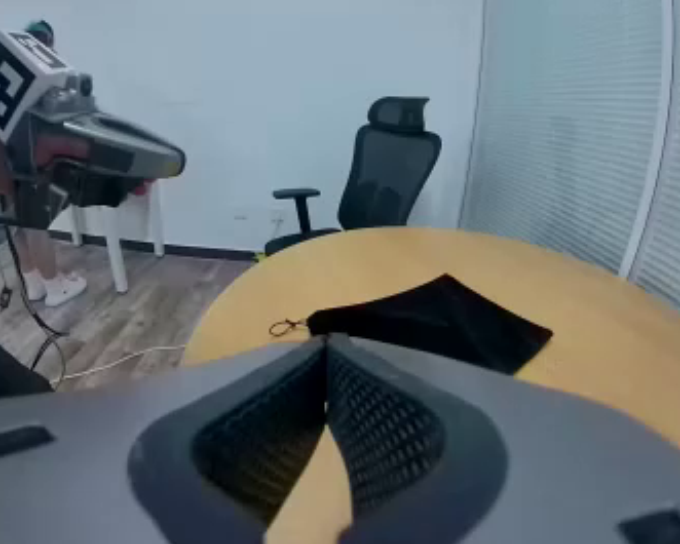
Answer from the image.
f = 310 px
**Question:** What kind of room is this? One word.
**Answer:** Office

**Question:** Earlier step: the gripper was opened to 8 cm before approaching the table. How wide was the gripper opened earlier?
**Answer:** It was opened to 8 cm.

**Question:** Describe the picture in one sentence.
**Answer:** A gripper is over a round wooden table with a black drawstring pouch on it, with an office chair, another robotic device and a person's legs in the background.

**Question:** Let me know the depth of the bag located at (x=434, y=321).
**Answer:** Around 51 centimetres.

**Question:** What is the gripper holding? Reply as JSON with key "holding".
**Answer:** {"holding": null}

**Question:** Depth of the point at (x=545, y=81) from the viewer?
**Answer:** It's 89 centimetres away.

